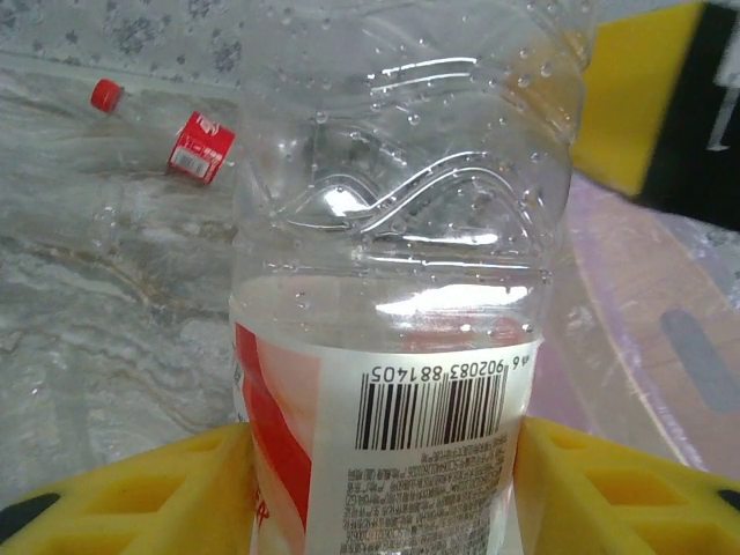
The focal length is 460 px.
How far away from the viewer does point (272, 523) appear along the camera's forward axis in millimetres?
81

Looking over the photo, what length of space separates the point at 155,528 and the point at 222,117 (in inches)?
23.08

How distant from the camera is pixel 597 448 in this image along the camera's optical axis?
0.075 metres

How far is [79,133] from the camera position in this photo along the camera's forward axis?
432mm

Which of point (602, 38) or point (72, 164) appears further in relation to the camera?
point (72, 164)

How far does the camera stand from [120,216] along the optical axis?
41.5 cm

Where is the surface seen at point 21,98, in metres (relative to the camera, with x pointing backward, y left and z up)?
(-0.414, 0.327, 0.166)

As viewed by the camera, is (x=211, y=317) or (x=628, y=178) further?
(x=211, y=317)

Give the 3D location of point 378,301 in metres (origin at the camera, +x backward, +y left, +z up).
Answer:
(-0.081, -0.001, -0.004)

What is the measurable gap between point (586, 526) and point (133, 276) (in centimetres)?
41.3

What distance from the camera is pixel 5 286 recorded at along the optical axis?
332mm

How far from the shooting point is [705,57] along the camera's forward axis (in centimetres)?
13.5

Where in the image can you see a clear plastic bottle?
[393, 289]

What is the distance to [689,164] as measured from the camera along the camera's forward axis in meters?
0.147

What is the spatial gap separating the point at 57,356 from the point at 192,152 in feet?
0.718

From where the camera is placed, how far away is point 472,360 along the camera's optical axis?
7.6 centimetres

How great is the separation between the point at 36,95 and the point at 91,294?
8.51 inches
